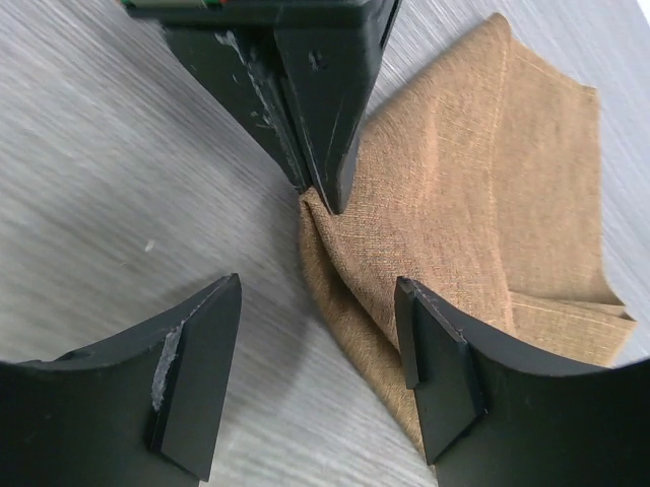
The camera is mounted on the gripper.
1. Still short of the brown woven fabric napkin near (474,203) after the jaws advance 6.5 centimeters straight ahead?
yes
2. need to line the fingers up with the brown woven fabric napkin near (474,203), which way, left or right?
right
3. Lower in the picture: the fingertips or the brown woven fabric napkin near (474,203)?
the fingertips
